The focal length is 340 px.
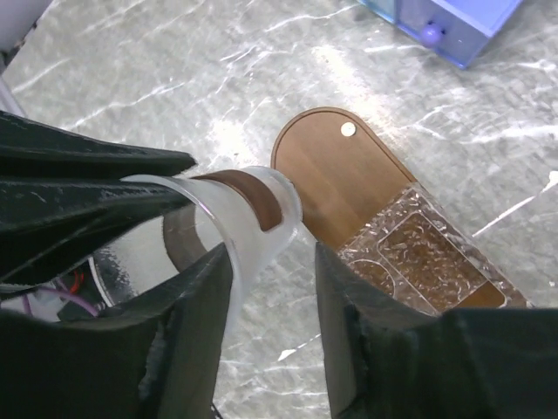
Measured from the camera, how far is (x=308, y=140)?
0.313 m

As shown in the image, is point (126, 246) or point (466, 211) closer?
point (126, 246)

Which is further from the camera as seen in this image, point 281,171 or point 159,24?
point 159,24

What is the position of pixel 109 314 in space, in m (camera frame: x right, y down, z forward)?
(-0.038, 0.023, 0.073)

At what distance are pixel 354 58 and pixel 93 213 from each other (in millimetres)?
278

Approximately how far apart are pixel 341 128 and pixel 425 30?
9.9 centimetres

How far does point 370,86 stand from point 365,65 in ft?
0.066

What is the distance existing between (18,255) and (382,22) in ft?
1.064

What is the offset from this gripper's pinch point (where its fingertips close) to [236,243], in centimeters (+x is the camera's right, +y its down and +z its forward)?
(-1.6, -0.3, -0.1)

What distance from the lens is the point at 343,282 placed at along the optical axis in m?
0.097

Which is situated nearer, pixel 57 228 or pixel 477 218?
pixel 57 228

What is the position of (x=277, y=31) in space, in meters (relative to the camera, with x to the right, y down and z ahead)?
(-0.008, -0.175, 0.341)

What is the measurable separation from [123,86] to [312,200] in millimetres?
267

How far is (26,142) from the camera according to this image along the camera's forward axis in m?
0.111

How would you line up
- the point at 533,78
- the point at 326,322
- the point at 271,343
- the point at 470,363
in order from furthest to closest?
the point at 271,343, the point at 533,78, the point at 326,322, the point at 470,363

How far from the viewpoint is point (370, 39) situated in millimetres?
316

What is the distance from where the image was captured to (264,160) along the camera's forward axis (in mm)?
354

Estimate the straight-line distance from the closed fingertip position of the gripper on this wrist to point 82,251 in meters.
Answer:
0.084

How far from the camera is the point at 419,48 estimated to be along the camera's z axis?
30.5 centimetres

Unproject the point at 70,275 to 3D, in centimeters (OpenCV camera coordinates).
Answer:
(-27.2, 8.6, 42.9)

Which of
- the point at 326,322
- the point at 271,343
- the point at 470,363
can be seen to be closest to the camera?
the point at 470,363

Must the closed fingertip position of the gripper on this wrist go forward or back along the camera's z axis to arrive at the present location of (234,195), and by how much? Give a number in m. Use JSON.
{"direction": "forward", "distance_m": 0.024}

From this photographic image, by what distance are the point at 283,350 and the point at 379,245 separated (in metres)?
0.200

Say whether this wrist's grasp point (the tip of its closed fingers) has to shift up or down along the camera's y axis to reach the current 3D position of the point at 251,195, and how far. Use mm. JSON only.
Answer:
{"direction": "up", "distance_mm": 25}

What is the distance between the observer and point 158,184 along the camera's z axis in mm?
142

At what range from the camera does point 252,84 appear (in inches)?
13.87

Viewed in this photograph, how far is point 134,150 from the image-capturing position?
139 mm
